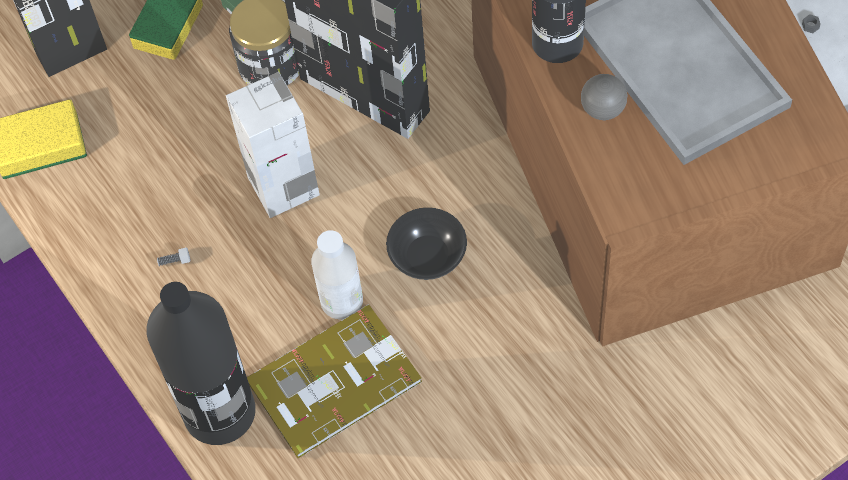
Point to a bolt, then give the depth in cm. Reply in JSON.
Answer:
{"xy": [175, 257], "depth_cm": 220.4}

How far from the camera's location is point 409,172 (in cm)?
226.1

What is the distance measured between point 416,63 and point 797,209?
1.662ft

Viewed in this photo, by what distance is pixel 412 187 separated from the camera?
7.383 ft

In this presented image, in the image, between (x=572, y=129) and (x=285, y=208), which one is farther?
(x=285, y=208)

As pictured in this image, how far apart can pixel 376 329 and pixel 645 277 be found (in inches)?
13.64

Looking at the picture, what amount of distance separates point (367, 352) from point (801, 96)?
0.59 metres

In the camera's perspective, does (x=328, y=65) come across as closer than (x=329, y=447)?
No

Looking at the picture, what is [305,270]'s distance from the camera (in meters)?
2.20

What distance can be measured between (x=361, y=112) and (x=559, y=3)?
1.476ft

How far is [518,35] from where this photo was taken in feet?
6.73

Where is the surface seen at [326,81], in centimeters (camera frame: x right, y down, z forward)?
(-12.7, -20.6, 229.5)

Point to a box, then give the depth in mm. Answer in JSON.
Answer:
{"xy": [273, 144], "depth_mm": 2105}

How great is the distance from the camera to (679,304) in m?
2.10

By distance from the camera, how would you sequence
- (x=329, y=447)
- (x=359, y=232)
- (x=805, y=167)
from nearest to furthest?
(x=805, y=167)
(x=329, y=447)
(x=359, y=232)

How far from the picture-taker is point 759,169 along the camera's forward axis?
195.1 centimetres

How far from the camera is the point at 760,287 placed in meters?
2.14

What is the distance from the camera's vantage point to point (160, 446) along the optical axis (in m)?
2.85

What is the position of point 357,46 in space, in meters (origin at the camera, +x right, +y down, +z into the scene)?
(-0.082, -0.238, 2.164)
